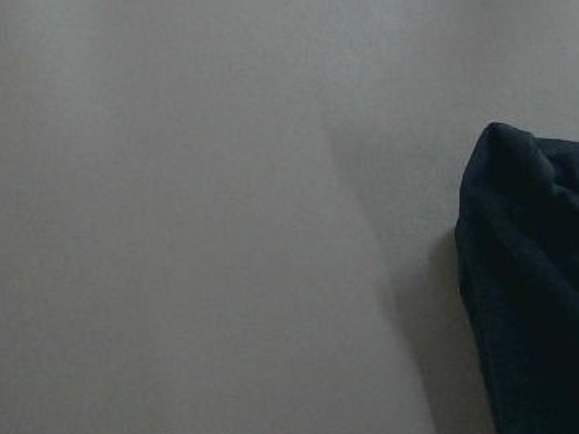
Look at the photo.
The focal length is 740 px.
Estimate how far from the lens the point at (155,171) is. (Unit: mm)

approximately 335 mm

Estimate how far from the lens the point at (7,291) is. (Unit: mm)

approximately 310 mm

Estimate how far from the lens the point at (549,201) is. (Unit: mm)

approximately 296 mm

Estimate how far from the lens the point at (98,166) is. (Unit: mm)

approximately 334 mm

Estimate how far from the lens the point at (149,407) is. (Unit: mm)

approximately 298 mm

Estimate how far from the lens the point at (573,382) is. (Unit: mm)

approximately 303 mm

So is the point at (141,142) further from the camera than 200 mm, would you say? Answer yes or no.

yes

